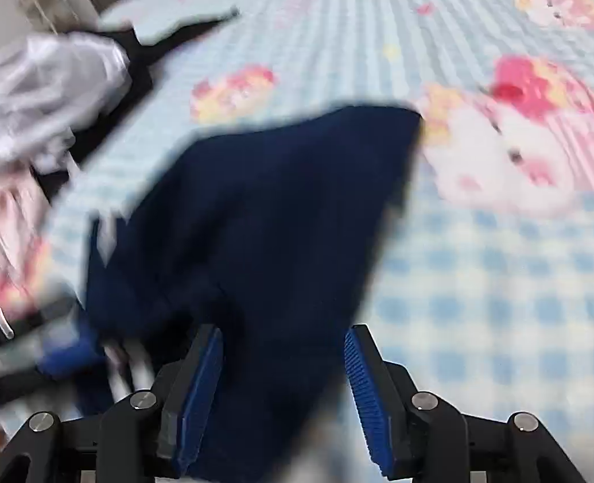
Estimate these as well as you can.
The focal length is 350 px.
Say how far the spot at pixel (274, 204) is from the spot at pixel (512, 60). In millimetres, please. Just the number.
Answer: 291
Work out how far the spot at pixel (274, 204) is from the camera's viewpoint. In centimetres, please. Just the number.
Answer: 20.0
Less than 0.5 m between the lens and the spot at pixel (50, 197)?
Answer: yep
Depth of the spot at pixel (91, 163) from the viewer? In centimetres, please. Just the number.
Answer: 36.8
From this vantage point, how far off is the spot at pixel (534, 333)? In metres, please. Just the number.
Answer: 0.138
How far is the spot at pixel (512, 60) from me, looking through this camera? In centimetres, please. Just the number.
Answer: 27.2
